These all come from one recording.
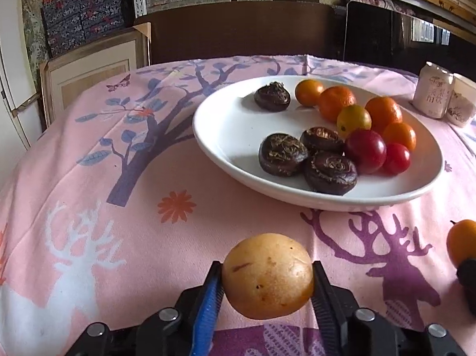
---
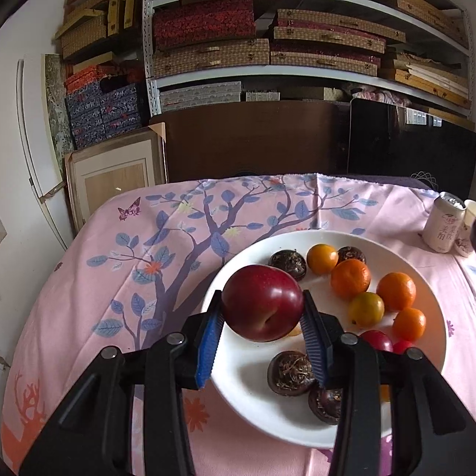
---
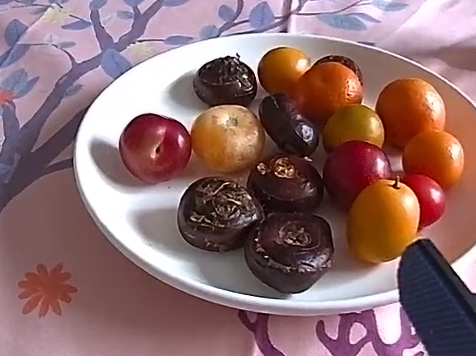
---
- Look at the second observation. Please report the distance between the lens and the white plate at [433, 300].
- About 0.193 meters.
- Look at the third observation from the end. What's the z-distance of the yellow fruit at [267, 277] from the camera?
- Close to 0.099 meters.
